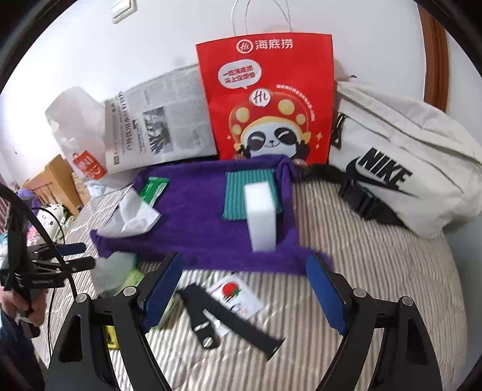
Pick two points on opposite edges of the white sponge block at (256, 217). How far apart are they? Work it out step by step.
Real span: about 3.1 cm
Edges: (246, 219), (275, 215)
Apparent span = sqrt((275 - 246)^2 + (219 - 215)^2) = 29 px
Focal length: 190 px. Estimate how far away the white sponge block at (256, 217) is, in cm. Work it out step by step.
Distance from the camera = focal length * real span / apparent span = 190 * 3.1 / 29 = 20.3 cm
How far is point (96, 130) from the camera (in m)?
0.301
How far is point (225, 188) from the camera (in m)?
0.348
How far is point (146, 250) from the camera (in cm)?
23.6
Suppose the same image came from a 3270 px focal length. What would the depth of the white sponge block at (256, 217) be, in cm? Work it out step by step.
Distance from the camera = focal length * real span / apparent span = 3270 * 3.1 / 29 = 349.6 cm
